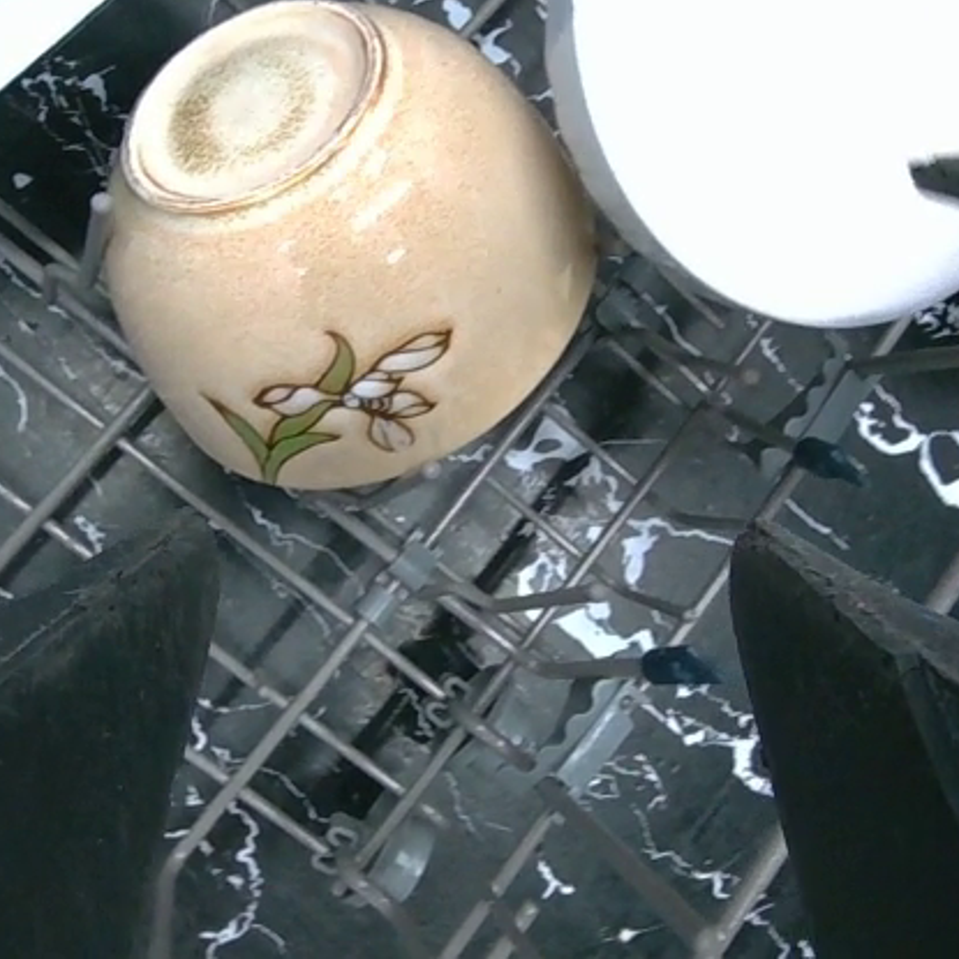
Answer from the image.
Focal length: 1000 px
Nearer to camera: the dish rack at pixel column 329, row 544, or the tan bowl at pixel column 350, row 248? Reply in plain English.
Comparing the dish rack at pixel column 329, row 544 with the tan bowl at pixel column 350, row 248, the nearer to the camera is the tan bowl.

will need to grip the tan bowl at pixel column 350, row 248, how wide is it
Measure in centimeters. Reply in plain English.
The real-world width of the tan bowl at pixel column 350, row 248 is close to 9.9 cm.

